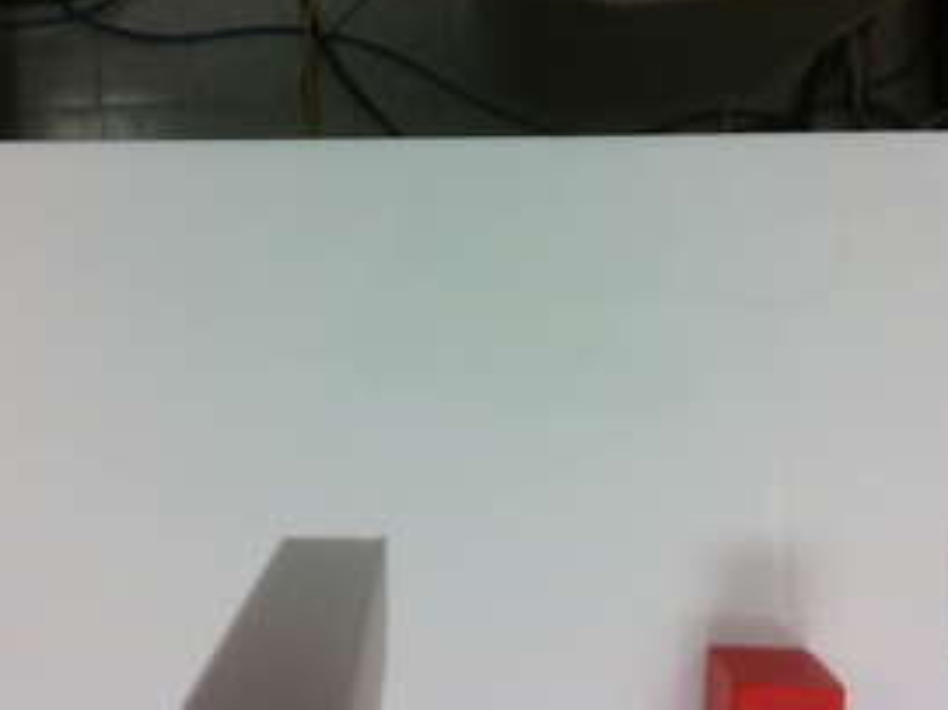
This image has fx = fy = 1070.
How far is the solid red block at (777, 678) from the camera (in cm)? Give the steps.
Physical span ~ 3.2 cm
Opposite edges: (708, 678), (834, 678)
Span in the image = 834 - 708 = 126 px
Depth = focal length * physical span / span in the image = 1070 * 3.2 / 126 = 27.2 cm
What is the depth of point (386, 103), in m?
1.21
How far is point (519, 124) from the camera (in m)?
1.21
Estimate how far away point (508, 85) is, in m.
1.16
